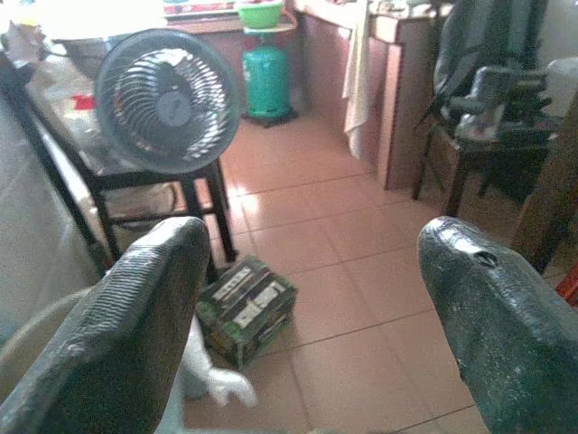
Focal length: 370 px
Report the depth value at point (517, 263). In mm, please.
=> Somewhere near 71 mm.
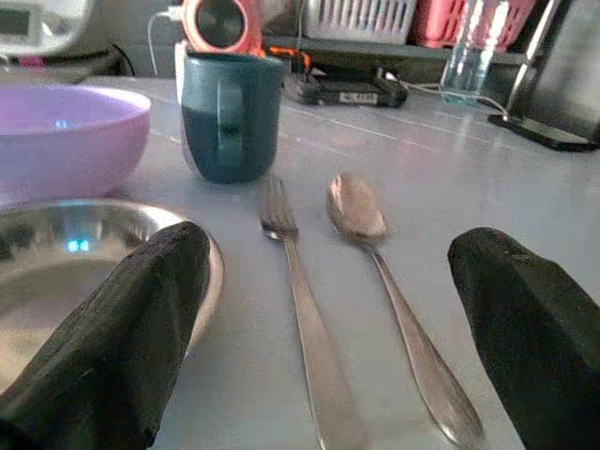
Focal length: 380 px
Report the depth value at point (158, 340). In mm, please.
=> Somewhere near 69 mm.
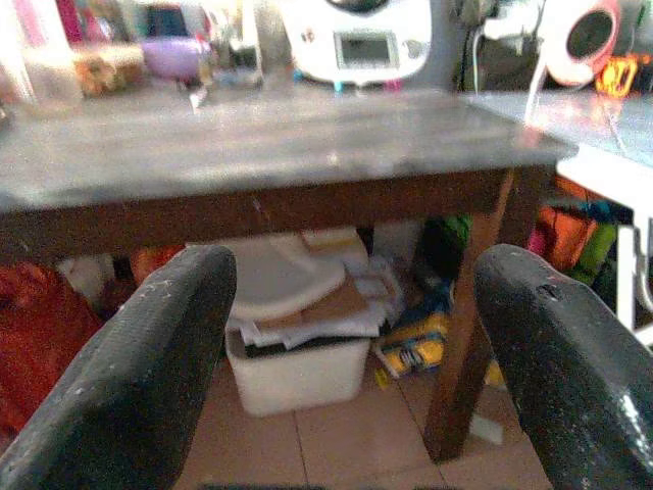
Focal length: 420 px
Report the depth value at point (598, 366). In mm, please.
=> Somewhere near 60 mm.
